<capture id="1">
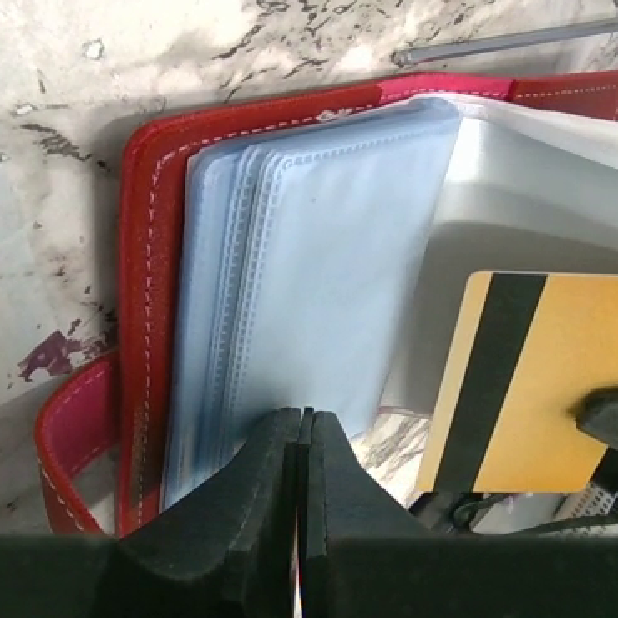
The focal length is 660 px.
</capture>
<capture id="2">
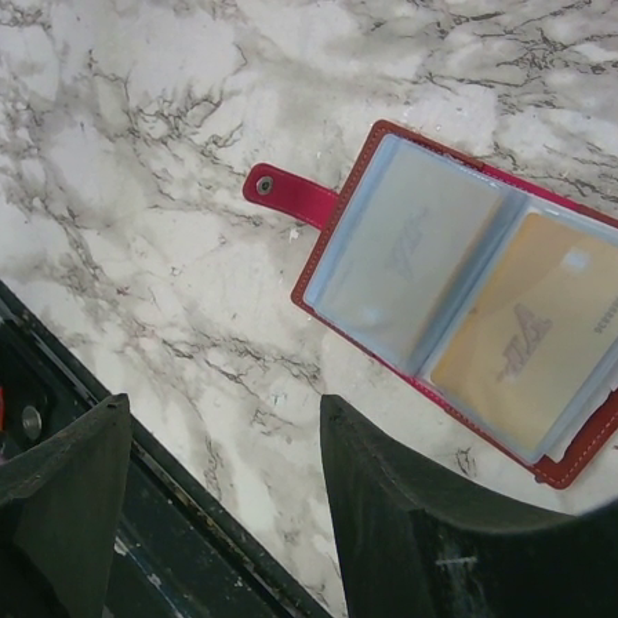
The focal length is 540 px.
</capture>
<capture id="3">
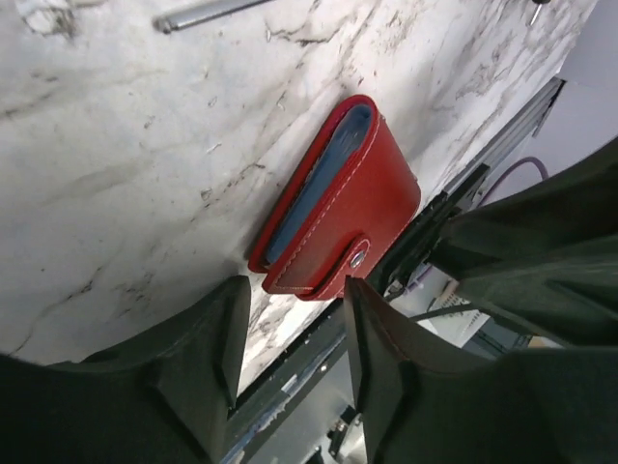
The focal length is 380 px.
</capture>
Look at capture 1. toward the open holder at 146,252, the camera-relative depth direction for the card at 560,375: closer
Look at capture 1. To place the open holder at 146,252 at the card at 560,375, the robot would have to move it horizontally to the right in the image.
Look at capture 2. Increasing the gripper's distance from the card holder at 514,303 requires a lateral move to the left.
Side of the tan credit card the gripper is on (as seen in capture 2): left
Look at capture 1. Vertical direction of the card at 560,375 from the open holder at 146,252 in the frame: down
